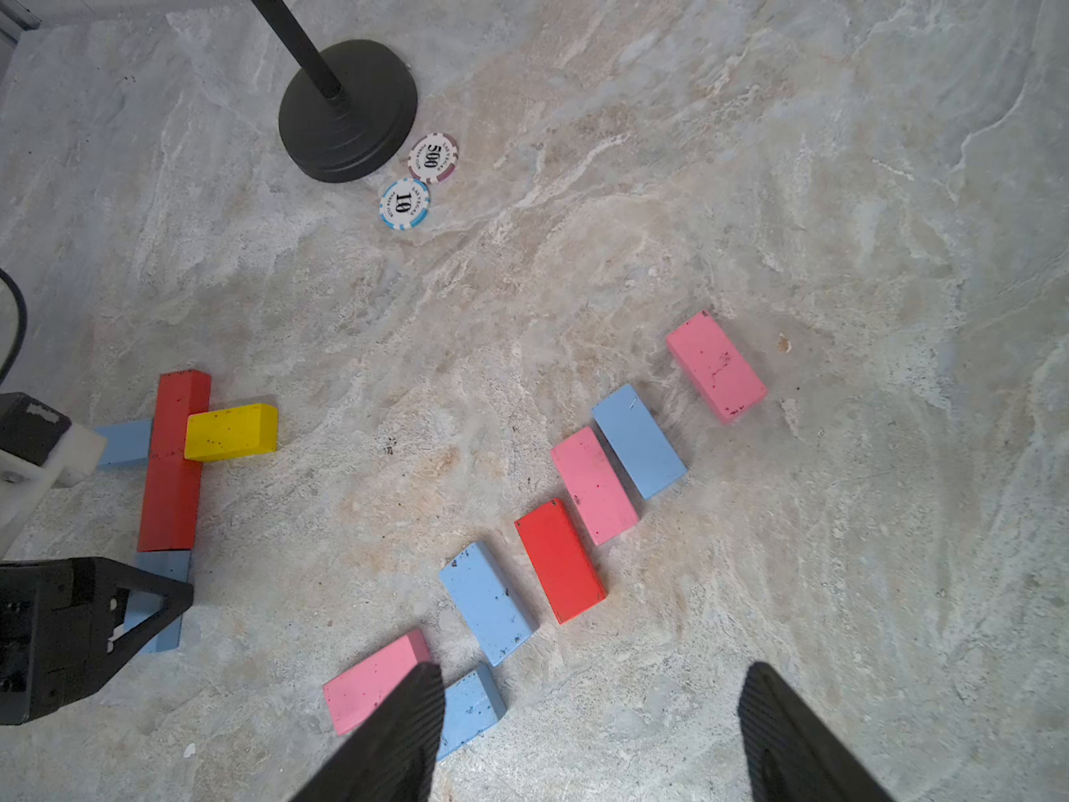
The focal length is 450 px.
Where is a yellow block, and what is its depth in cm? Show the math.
Pixel: (234, 432)
Edges: (186, 441), (277, 425)
Size in pixels = sqrt((277 - 186)^2 + (441 - 425)^2) = 92 px
Physical size: about 6.5 cm
Depth = focal length * physical size / size in pixels = 450 * 6.5 / 92 = 31.8 cm
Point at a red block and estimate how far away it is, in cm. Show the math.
Pixel: (560, 561)
Edges: (536, 572), (584, 549)
Size in pixels = sqrt((584 - 536)^2 + (572 - 549)^2) = 53 px
Physical size: about 3.0 cm
Depth = focal length * physical size / size in pixels = 450 * 3.0 / 53 = 25.5 cm
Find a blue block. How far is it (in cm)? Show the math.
Pixel: (649, 458)
Edges: (608, 396), (666, 485)
Size in pixels = sqrt((666 - 608)^2 + (485 - 396)^2) = 106 px
Physical size: about 5.9 cm
Depth = focal length * physical size / size in pixels = 450 * 5.9 / 106 = 25.0 cm
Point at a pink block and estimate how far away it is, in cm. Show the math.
Pixel: (608, 513)
Edges: (568, 438), (618, 534)
Size in pixels = sqrt((618 - 568)^2 + (534 - 438)^2) = 108 px
Physical size: about 5.9 cm
Depth = focal length * physical size / size in pixels = 450 * 5.9 / 108 = 24.6 cm
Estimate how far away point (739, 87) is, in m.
0.311
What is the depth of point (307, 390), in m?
0.326
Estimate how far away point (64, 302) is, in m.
0.391
